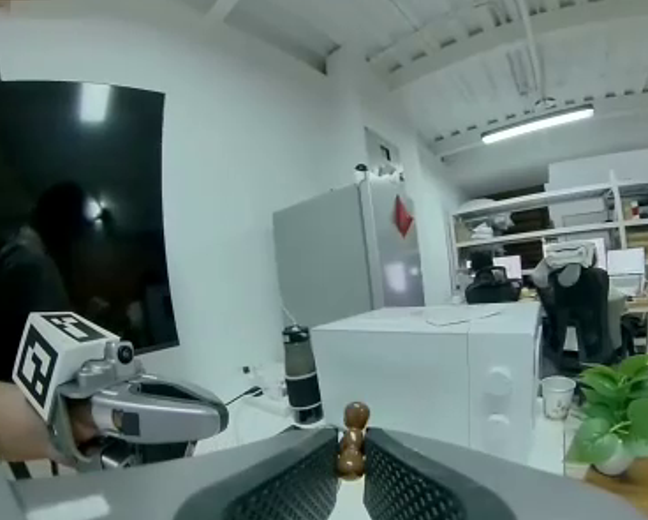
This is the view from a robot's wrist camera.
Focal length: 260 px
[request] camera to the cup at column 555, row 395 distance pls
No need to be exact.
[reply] Its depth is about 15 inches.
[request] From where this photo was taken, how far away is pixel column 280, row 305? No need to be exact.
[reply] The depth is 53 inches.
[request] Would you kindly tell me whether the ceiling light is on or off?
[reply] The ceiling light is on.
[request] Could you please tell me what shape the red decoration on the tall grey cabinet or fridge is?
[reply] It looks roughly like a diamond.
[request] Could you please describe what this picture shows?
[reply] A gripper holds a small brown beaded object in a white-walled room with a dark screen, a white appliance, a bottle, a leafy plant, and office chairs and shelves in the background, while a hand holds another device with black-and-white markers at the left.
